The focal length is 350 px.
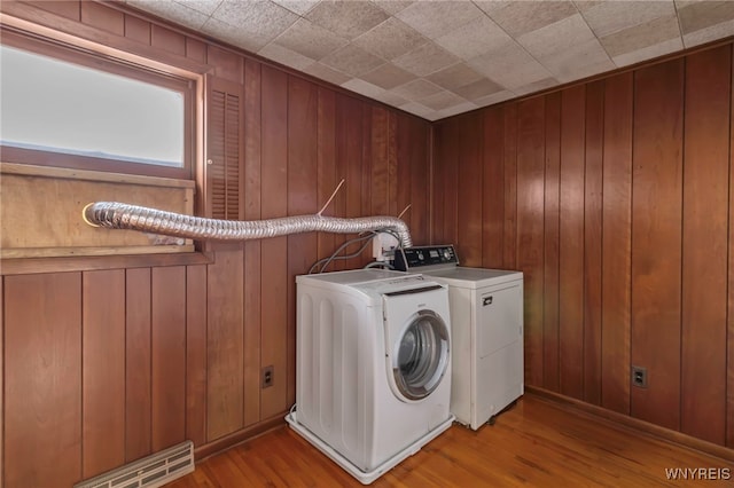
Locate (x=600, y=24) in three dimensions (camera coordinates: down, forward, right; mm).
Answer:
(-1085, 1752, 1153)

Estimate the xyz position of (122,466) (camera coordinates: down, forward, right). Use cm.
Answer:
(104, 166, -115)

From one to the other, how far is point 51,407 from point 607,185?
3.19 m

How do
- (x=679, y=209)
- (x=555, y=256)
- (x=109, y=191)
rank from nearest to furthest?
1. (x=109, y=191)
2. (x=679, y=209)
3. (x=555, y=256)

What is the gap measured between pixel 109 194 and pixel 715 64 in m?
3.18

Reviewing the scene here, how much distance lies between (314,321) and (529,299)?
1653 mm

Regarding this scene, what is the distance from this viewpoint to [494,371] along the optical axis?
232 cm

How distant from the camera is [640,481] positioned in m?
1.73

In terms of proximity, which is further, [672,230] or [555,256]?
[555,256]

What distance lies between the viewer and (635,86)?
2182 mm

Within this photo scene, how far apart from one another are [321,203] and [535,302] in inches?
68.6

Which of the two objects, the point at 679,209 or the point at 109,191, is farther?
the point at 679,209

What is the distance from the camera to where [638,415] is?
2.19 metres

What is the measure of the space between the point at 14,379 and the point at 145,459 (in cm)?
67

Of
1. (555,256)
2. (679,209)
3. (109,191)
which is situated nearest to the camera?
(109,191)

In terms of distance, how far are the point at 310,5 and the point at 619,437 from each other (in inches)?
114

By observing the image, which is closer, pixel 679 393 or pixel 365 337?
pixel 365 337

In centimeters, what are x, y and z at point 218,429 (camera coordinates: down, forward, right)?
(102, 196, -82)

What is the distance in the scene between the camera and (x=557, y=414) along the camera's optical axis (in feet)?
7.80

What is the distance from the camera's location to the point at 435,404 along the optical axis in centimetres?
206

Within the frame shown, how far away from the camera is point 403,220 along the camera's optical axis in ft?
9.89

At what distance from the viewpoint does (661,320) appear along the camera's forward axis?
211 cm

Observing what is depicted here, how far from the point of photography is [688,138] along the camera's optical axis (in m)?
2.01
